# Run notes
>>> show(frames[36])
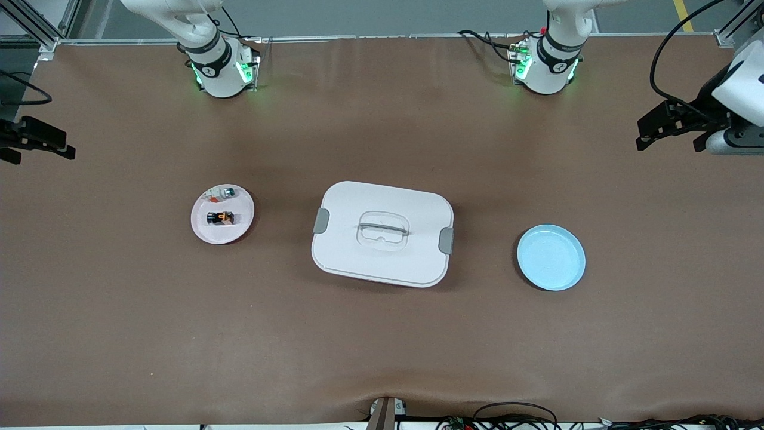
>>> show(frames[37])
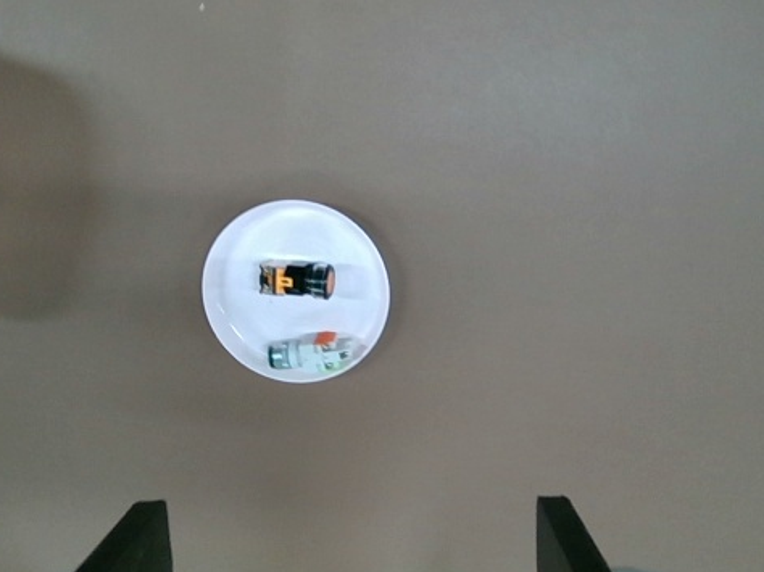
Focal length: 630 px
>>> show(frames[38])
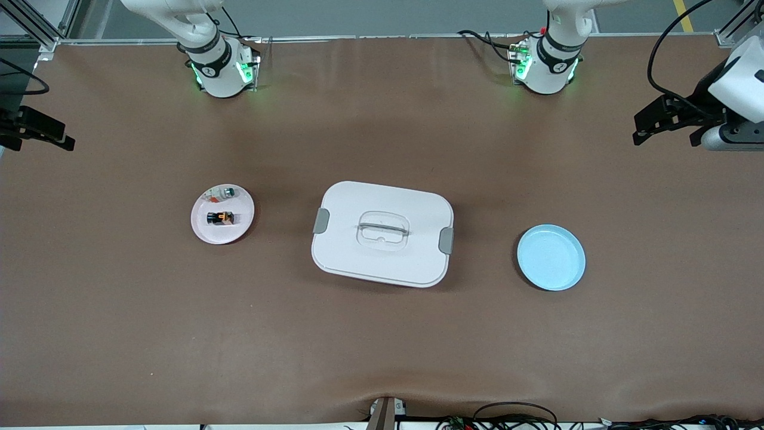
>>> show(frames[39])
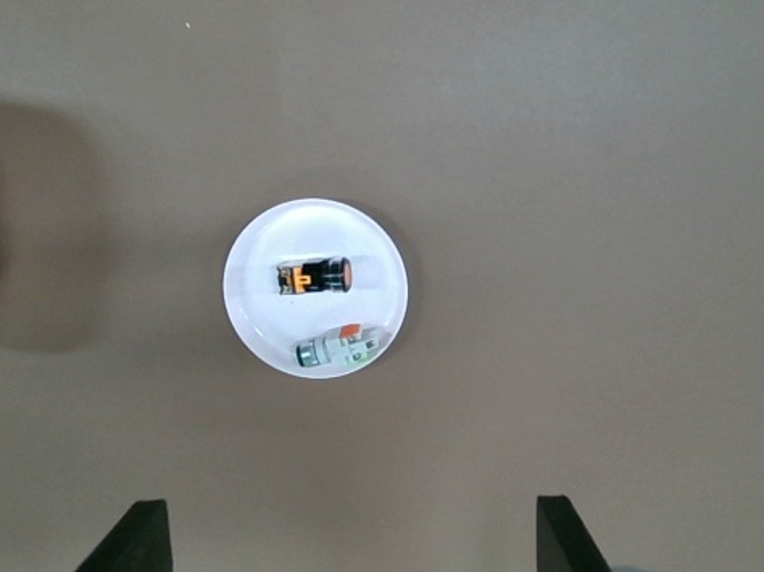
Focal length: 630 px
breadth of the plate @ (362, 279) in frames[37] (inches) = 7.2
